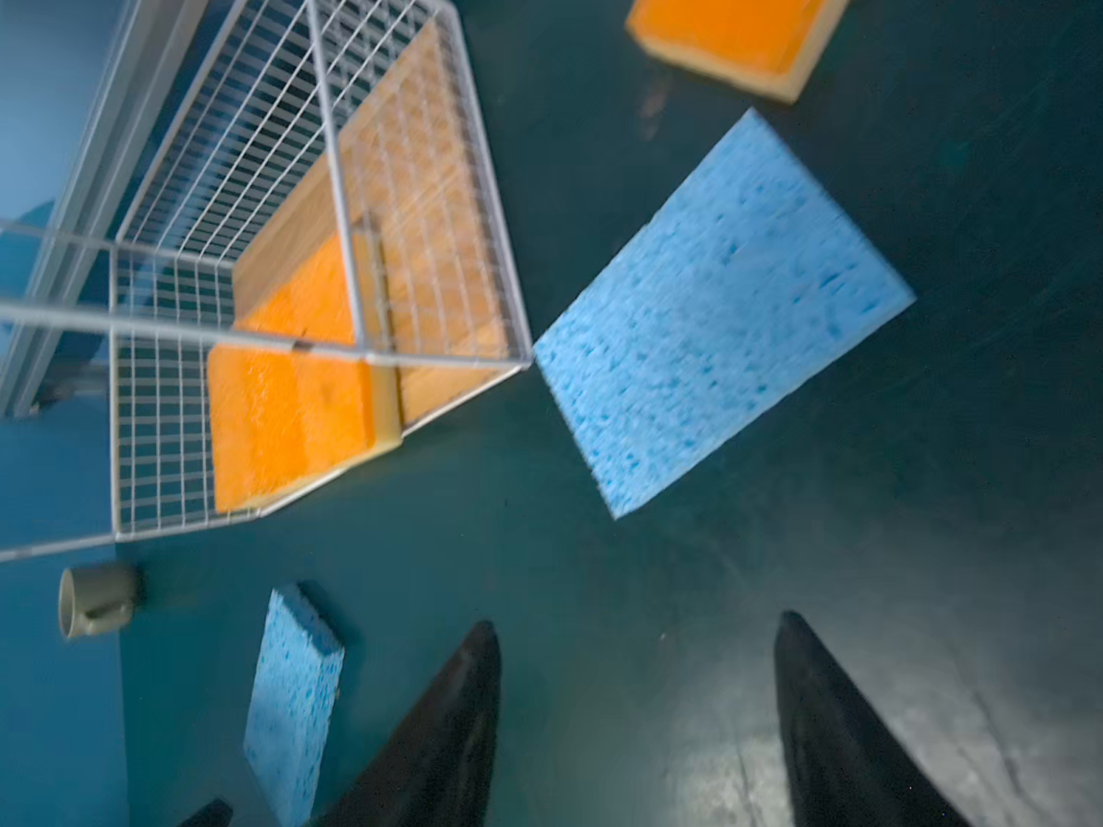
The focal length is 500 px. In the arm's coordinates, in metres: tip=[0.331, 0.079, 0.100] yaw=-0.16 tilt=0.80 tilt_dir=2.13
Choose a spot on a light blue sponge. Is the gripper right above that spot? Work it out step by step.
Light blue sponge: at (748, 286)
Spot straight below the gripper: (772, 536)
Error right in the image ≈ 0.001 m
Error up in the image ≈ 0.078 m
Image right, in the arm's axes = (cos(yaw), sin(yaw)) = (cos(-0.16), sin(-0.16)) = (0.987, -0.159)
Image up, in the arm's axes = (-sin(yaw), cos(yaw)) = (0.159, 0.987)
Move = error right × image right + error up × image up = 0.001 × (0.987, -0.159) + 0.078 × (0.159, 0.987) = (0.013, 0.077) m
Goal = tip + move = (0.331, 0.079) + (0.013, 0.077) = (0.344, 0.156) m
Distance to move = √(0.013² + 0.077²) = 0.078 m
Lined up (within 0.02 m)? 0.078 ≥ 0.02, so no
